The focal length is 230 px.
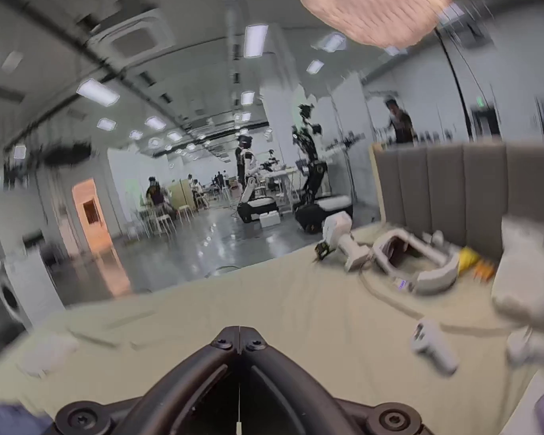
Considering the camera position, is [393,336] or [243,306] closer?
[393,336]

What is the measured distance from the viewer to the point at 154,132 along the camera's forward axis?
6384mm

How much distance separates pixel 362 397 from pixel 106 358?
26.56 inches

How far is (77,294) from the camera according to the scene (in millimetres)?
2351

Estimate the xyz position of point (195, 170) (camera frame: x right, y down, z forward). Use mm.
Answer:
(-2290, -1463, 6517)

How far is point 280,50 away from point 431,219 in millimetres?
6406

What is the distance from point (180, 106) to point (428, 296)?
7.909 m

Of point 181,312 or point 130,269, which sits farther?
point 130,269

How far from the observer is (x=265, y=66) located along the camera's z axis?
5310 millimetres

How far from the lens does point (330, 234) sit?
0.778m

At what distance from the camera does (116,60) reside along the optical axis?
233.7 centimetres

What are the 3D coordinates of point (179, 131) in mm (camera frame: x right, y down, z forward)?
(-2917, -2845, 6572)

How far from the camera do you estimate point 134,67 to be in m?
4.532

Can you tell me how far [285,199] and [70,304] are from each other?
13.401ft

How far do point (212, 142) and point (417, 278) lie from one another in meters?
7.070

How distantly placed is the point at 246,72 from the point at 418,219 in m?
6.794

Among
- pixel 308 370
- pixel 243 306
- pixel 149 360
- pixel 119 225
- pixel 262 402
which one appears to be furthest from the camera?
pixel 119 225

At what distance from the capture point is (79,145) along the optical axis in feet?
15.838

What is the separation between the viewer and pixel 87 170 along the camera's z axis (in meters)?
5.353

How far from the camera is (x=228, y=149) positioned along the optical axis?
268.49 inches

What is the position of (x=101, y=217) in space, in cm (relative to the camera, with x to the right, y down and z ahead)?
(-529.7, -6.3, 569.7)

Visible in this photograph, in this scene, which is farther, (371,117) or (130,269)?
(130,269)

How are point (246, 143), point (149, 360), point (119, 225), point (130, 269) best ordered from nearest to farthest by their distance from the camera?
point (149, 360) < point (130, 269) < point (246, 143) < point (119, 225)
